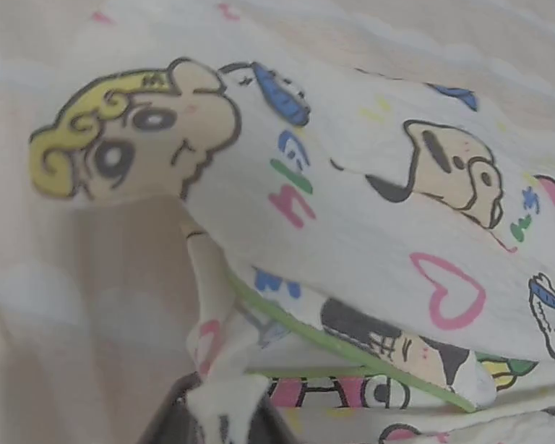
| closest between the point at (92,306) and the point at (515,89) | the point at (92,306) |
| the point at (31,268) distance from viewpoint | 3.9 inches |
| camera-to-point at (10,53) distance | 4.8 inches |
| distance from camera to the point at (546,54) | 8.6 inches |
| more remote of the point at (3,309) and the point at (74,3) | the point at (74,3) |
